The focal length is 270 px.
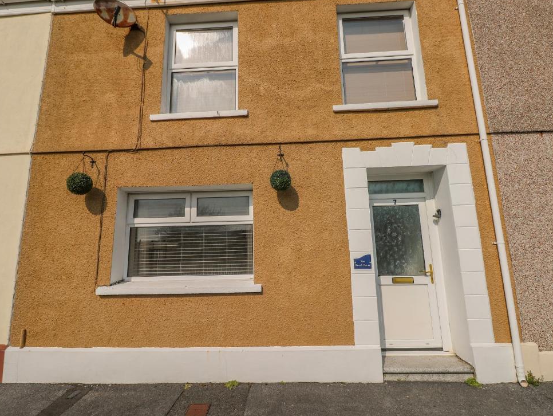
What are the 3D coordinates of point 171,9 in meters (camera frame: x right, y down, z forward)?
(-1.58, -2.98, 4.09)

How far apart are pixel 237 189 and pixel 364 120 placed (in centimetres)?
195

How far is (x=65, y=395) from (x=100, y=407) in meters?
0.58

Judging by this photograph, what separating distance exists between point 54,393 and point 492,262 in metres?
5.33

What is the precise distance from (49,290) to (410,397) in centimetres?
444

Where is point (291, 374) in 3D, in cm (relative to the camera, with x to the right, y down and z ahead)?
(18, 194, 320)

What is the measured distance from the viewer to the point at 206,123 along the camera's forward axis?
12.3 feet

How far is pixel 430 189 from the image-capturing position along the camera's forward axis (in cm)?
382

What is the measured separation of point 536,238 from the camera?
3.31m

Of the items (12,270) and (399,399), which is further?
(12,270)

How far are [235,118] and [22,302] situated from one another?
3.60m

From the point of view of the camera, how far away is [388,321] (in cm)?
363

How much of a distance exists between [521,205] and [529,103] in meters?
1.38

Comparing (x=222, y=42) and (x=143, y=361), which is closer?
(x=143, y=361)

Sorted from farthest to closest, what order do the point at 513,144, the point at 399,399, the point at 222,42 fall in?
the point at 222,42
the point at 513,144
the point at 399,399

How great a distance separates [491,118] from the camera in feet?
11.7

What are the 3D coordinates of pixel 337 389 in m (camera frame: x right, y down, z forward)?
(0.68, 2.01, 3.05)

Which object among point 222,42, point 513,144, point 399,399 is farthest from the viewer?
point 222,42

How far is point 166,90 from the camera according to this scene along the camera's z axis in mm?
4065

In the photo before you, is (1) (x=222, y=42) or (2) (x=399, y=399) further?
(1) (x=222, y=42)

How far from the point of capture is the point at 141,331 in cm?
337

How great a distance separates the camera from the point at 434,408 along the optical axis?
8.91ft

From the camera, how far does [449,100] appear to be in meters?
3.66
